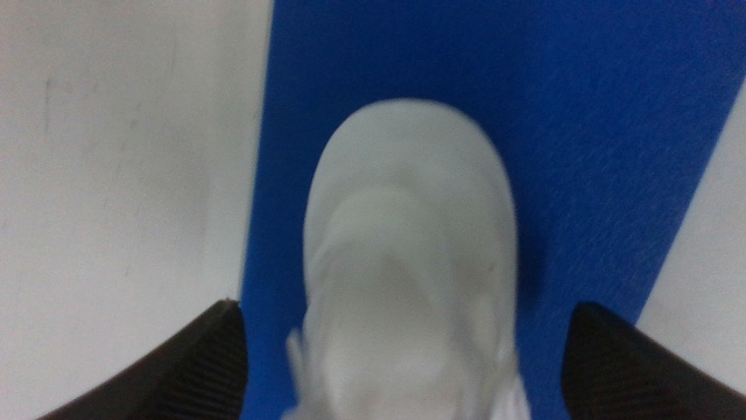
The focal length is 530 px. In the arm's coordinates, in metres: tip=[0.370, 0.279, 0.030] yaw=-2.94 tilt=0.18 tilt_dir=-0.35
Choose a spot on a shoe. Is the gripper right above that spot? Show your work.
Shoe: at (407, 233)
Spot straight below the gripper: (397, 355)
Error right in the picture ~ 0.001 m
Error up in the picture ~ 0.027 m
Picture right, in the arm's axes = (cos(yaw), sin(yaw)) = (cos(-2.94), sin(-2.94)) = (-0.980, -0.200)
Picture up, in the arm's axes = (-sin(yaw), cos(yaw)) = (0.200, -0.980)
Move = error right * picture right + error up * picture up = 0.001 * (-0.980, -0.200) + 0.027 * (0.200, -0.980) = (0.004, -0.027) m
Target = tip + move = (0.370, 0.279) + (0.004, -0.027) = (0.374, 0.252) m
Length of the move = sqrt(0.004**2 + (-0.027)**2) = 0.027 m
Lined up (within 0.02 m)? 0.027 >= 0.02, so no
